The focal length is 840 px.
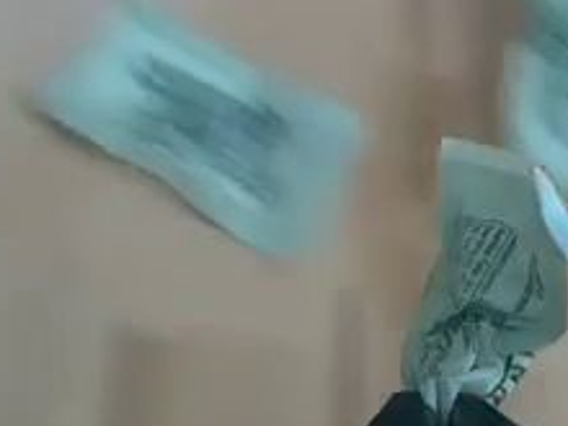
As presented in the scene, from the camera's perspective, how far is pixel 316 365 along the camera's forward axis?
15.9 cm

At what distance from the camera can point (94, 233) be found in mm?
164

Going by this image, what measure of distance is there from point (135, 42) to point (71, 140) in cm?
2.5

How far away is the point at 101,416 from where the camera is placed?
151mm

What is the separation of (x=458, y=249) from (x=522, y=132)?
0.238ft

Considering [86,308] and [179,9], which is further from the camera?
[179,9]

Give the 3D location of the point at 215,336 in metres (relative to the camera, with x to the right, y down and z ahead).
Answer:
(-0.012, 0.023, 0.159)

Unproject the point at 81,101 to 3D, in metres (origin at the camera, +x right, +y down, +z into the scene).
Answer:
(-0.039, -0.021, 0.173)

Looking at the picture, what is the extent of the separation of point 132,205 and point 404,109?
61mm

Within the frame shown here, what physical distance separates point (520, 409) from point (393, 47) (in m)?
0.084

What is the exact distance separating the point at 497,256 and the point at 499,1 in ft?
0.345

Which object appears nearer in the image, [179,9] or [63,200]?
[63,200]

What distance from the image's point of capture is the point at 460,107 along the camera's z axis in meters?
0.185

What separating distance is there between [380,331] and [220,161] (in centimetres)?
4.6

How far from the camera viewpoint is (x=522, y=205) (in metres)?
0.111

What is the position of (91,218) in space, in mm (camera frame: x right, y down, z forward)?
(-36, 1, 165)

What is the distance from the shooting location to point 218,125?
0.174m

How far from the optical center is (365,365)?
0.160 meters

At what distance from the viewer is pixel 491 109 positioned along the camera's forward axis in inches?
7.34

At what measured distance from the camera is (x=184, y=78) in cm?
17.7
